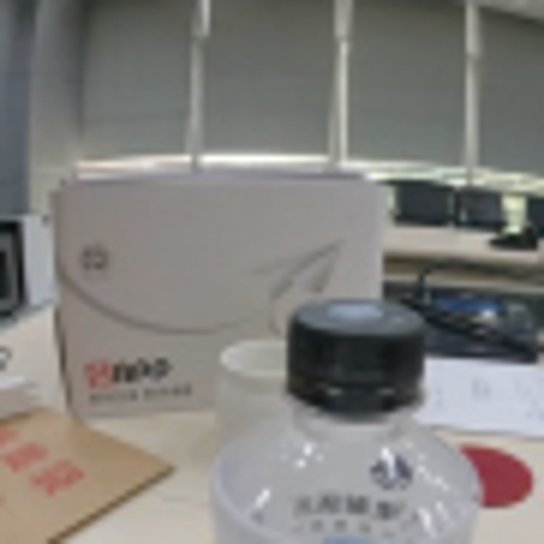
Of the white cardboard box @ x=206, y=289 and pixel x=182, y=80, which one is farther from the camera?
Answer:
pixel x=182, y=80
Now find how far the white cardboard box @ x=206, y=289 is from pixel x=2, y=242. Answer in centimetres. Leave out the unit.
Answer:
373.5
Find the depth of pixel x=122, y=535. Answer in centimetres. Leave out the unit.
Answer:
30.1
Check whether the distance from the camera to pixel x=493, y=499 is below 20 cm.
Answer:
no
